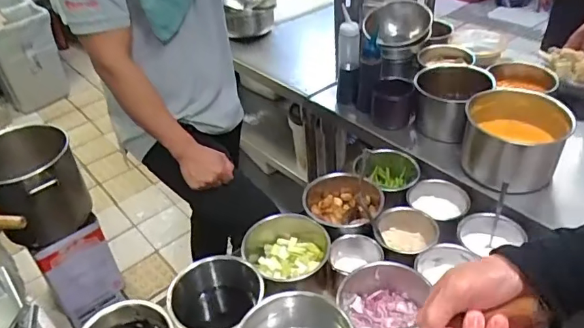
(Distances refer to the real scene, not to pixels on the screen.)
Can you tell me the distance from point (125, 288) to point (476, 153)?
1434 millimetres

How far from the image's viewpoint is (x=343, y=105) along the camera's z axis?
1.261 metres

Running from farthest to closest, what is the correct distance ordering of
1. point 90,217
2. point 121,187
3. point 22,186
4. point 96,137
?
point 96,137, point 121,187, point 90,217, point 22,186

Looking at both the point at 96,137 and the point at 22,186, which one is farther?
the point at 96,137

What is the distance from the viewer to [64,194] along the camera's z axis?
156.4 centimetres

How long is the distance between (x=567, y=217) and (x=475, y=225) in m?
0.171

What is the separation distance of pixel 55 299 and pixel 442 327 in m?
1.667

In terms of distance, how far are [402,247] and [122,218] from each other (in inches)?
60.80

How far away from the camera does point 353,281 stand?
2.754ft

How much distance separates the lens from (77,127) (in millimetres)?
2737

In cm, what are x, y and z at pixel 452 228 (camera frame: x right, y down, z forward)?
(30.4, 12.2, 93.4)

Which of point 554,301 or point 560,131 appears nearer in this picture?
point 554,301

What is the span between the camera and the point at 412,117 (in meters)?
1.149

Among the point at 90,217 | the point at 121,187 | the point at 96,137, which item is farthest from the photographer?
the point at 96,137

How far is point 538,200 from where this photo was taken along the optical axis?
3.023 feet

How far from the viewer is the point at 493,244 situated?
938mm

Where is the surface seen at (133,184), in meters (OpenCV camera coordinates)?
(-0.726, 0.094, 2.261)

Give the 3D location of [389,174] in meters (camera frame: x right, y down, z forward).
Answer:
(0.219, 0.024, 1.113)

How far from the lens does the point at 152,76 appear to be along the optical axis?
1.110 m

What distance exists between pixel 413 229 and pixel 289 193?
3.812 ft

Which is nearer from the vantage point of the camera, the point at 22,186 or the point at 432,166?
the point at 432,166

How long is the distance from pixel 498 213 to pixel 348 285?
32.3 centimetres

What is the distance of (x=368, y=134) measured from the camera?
3.838ft
